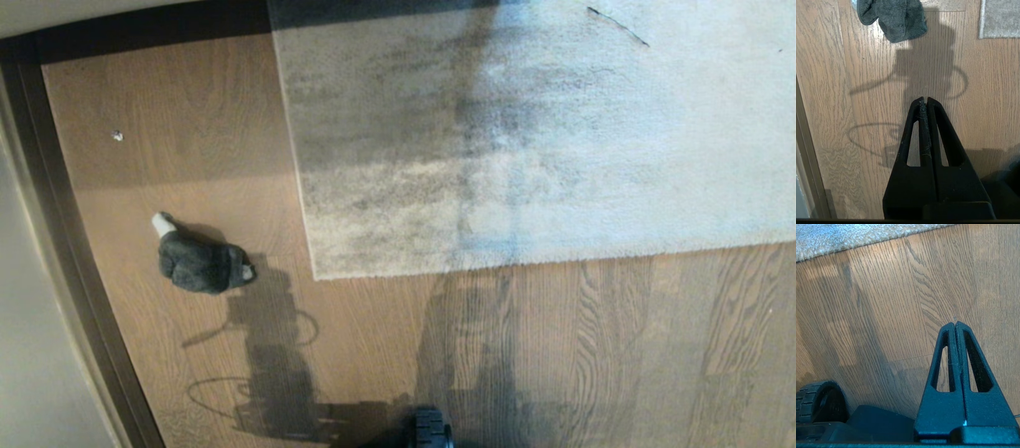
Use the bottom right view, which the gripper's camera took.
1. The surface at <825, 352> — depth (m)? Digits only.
0.537
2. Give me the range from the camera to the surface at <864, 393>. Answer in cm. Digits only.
57.3
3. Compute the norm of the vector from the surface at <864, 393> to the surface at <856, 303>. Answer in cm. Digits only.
25.3
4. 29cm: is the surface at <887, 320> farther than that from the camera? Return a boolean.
True
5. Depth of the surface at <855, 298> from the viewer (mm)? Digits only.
465
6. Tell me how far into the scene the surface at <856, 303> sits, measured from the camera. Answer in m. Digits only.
0.470
